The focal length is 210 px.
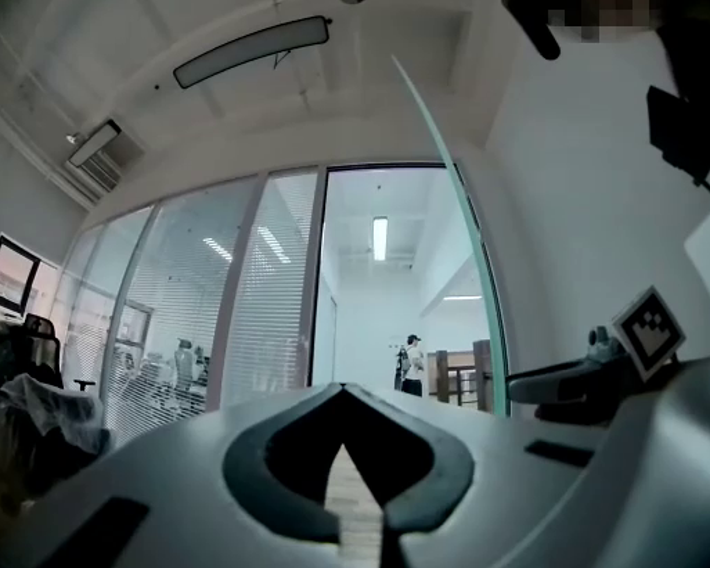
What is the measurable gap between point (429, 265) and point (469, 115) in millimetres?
2725

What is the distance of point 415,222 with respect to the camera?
148.80 inches

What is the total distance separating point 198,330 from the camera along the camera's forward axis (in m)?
0.963

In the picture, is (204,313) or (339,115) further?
(339,115)

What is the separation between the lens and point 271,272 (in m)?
1.061

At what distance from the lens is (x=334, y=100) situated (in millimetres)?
1670

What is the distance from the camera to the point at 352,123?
4.820 ft

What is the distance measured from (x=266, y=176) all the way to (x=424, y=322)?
4127mm

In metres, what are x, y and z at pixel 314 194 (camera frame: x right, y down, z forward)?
(-0.247, -0.558, 1.226)

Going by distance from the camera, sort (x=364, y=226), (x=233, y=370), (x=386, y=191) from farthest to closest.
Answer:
(x=364, y=226) → (x=386, y=191) → (x=233, y=370)

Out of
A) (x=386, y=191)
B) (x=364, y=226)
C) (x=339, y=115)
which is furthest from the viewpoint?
(x=364, y=226)

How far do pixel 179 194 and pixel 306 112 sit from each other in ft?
4.571

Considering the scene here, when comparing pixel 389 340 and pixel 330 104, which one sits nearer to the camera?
pixel 330 104

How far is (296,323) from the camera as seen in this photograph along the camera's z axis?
94.8cm

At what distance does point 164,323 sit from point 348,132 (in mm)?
1879

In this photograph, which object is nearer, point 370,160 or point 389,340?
point 370,160

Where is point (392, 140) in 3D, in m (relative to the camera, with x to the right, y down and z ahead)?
(0.282, -1.047, 1.344)

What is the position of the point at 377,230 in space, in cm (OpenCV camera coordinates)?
(32.2, -77.1, 296.1)

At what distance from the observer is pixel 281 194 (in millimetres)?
1258

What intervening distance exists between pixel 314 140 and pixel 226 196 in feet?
2.624

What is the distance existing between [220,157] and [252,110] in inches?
35.46

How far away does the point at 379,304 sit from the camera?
4654mm

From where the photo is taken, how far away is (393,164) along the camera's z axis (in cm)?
125.9
